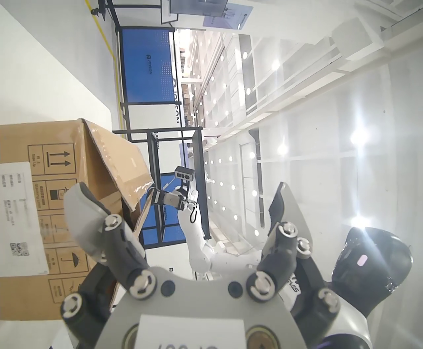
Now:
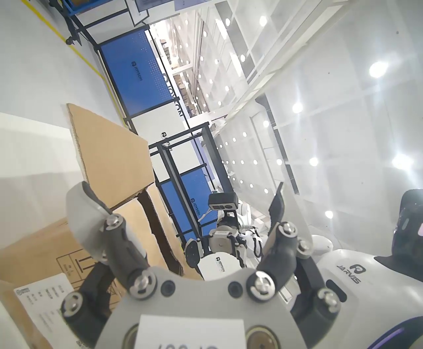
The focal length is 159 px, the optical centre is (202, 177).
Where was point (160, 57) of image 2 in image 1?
[175, 63]
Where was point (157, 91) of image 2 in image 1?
[162, 89]
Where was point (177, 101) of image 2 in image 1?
[178, 106]
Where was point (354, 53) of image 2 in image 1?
[342, 118]
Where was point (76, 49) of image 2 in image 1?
[99, 21]
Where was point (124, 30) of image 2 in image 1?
[149, 24]
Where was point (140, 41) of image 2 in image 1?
[162, 40]
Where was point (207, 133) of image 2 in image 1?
[198, 138]
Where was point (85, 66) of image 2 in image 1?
[100, 41]
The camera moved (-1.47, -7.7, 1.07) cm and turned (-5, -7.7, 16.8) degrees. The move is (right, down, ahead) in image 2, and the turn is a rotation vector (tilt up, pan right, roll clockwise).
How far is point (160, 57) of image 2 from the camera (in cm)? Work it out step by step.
Same point in image 1: (175, 63)
Lens distortion: small
Corrected for the turn = (175, 63) rotated by (5, 7.7, -16.8) degrees = (160, 55)
Parallax in y = 55 - 57 = -2 px, too small to triangulate
Depth by eye ~ 286.8 cm
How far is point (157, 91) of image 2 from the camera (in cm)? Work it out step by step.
Same point in image 1: (162, 89)
Lens distortion: small
Corrected for the turn = (162, 89) rotated by (5, 7.7, -16.8) degrees = (157, 86)
Parallax in y = 86 - 91 = -5 px, too small to triangulate
Depth by eye ~ 291.3 cm
